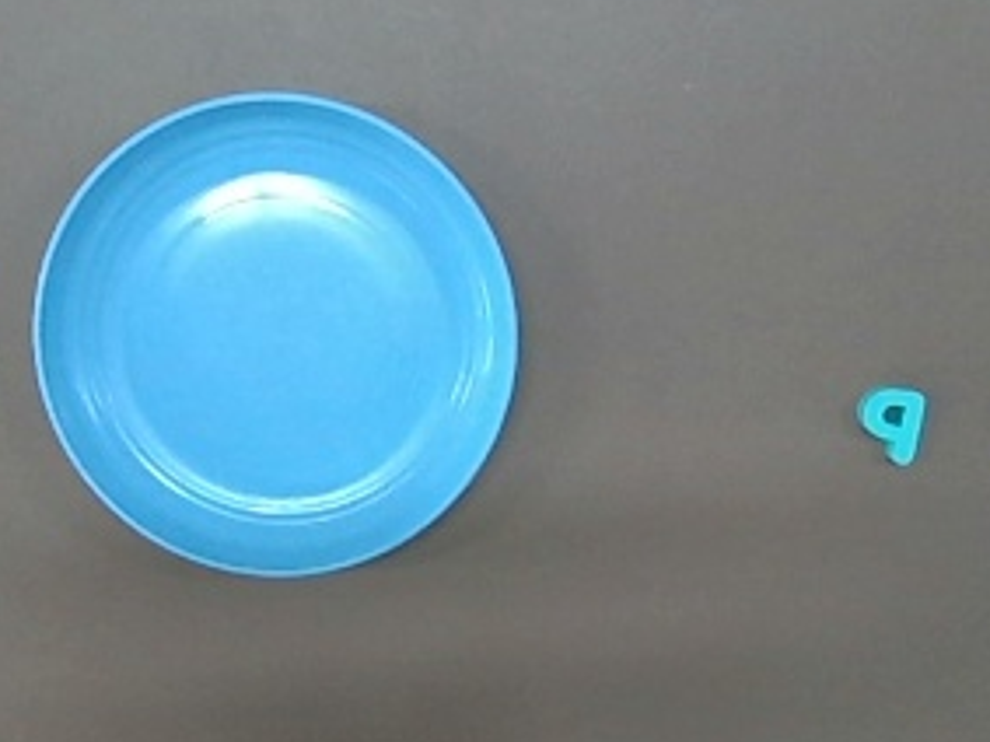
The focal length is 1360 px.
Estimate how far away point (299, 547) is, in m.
0.574
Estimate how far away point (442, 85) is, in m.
0.558
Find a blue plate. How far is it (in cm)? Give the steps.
Position in the image: (274, 337)
Edges: (33, 336), (519, 336)
Size in the image = 519 - 33 = 486 px
Real size ~ 19.8 cm
Distance from the camera = focal length * real size / size in the image = 1360 * 19.8 / 486 = 55.4 cm
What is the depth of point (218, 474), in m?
0.580
